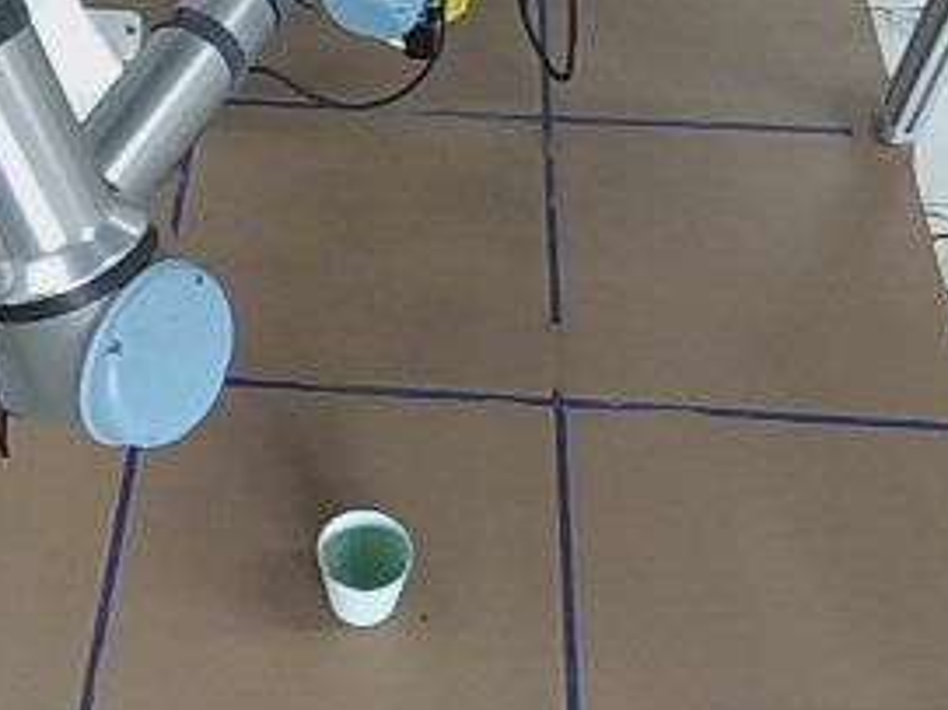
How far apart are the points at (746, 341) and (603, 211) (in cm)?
21.5
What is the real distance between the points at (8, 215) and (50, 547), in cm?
47.8
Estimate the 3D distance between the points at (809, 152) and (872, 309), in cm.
23.2
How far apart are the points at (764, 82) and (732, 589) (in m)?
0.685
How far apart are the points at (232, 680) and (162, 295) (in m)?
0.422
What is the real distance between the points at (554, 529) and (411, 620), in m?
0.160
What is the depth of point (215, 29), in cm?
99.5
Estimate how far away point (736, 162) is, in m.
1.426
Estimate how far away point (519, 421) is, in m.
1.229
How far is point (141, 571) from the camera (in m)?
1.134
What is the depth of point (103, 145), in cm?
94.1
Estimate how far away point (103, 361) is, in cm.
74.8
